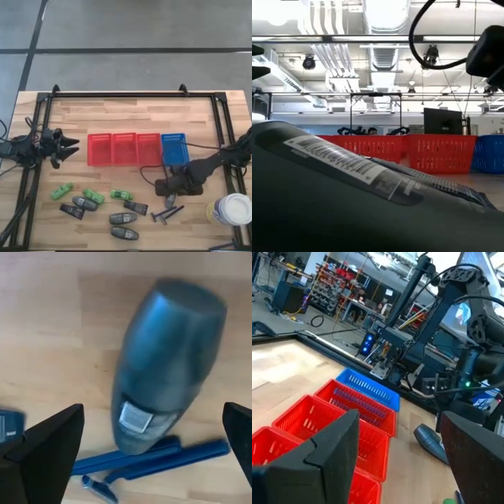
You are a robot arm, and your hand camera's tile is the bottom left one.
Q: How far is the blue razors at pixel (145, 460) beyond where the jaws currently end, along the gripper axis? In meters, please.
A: Roughly 0.045 meters.
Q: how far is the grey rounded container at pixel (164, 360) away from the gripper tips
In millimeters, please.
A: About 27 millimeters.
